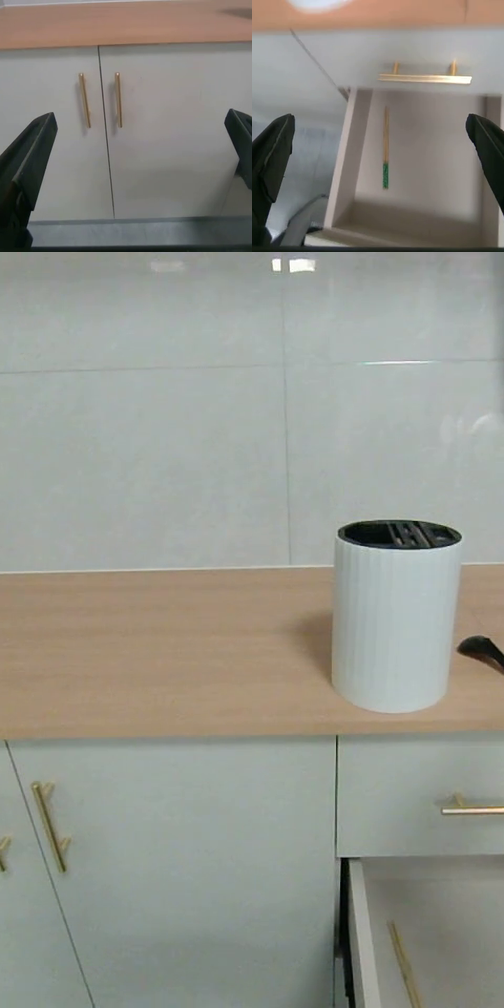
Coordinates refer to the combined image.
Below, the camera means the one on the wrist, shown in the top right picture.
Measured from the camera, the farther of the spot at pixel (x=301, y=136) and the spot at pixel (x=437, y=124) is the spot at pixel (x=301, y=136).
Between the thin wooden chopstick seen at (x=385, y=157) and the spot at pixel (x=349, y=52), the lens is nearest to the spot at pixel (x=349, y=52).
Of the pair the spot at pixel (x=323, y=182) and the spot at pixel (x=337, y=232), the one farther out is the spot at pixel (x=323, y=182).
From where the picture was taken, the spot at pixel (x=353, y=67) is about 40.0 cm away.
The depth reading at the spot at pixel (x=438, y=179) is 62.0 cm.
